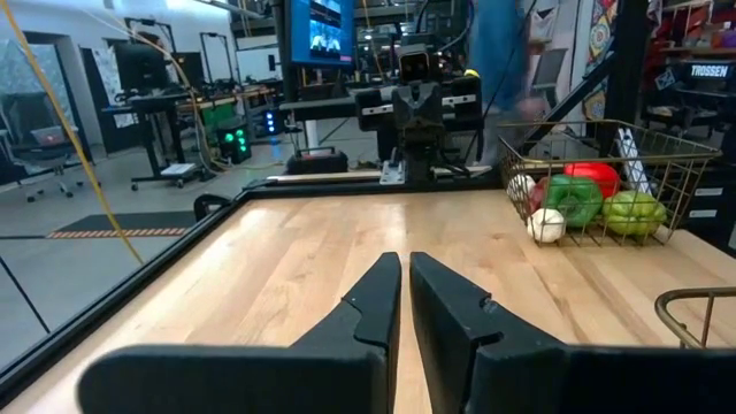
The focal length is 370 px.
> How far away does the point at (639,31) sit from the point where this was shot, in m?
0.618 m
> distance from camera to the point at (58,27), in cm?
492.7 cm
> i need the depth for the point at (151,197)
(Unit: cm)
403.1 cm
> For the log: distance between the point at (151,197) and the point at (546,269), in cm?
443.6 cm
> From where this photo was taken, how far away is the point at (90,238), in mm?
3009 mm
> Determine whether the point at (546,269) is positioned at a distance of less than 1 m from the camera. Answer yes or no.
yes
